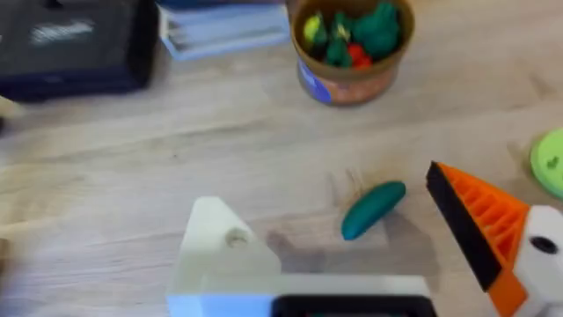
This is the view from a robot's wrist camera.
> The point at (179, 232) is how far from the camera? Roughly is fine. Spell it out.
sixteen inches
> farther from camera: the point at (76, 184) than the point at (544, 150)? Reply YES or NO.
YES
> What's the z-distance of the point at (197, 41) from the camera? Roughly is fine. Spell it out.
twenty inches
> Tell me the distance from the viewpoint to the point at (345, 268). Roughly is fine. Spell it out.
fourteen inches
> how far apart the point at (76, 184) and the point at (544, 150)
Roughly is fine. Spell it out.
twenty-three inches
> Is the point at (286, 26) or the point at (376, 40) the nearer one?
the point at (376, 40)
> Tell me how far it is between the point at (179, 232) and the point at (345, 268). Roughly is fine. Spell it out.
eight inches
